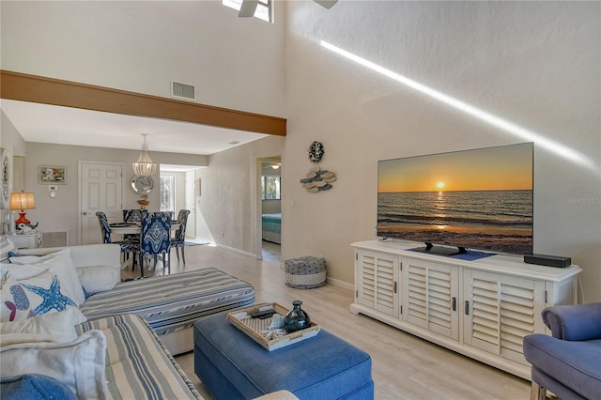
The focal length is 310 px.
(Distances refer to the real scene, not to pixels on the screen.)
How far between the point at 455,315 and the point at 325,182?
2483 millimetres

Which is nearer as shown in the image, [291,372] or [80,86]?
[291,372]

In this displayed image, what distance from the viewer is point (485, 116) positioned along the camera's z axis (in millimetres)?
2805

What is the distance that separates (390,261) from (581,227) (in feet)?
4.74

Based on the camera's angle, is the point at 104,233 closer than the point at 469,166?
No

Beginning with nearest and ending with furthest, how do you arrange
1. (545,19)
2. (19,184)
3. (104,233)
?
1. (545,19)
2. (104,233)
3. (19,184)

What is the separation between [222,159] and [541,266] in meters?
6.50

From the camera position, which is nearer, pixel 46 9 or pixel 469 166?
pixel 469 166

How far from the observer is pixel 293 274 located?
4.22 metres

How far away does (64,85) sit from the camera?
3346 millimetres

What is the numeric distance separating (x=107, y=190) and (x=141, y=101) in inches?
154

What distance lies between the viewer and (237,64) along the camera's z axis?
463 centimetres

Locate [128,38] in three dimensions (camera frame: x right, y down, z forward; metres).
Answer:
(-2.09, -1.96, 3.76)

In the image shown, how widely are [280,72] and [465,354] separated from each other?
15.1 feet

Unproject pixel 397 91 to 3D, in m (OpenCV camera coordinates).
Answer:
(1.11, -1.24, 3.56)

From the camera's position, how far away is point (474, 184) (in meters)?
2.57

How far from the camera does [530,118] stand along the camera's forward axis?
2549 millimetres

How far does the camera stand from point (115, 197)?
6.92m

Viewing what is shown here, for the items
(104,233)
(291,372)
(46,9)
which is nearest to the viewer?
(291,372)

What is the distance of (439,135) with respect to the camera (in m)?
3.16

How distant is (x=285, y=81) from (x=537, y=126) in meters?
3.74

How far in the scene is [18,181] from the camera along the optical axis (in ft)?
19.0

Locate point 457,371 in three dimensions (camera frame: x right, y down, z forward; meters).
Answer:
(1.12, 1.22, 2.21)
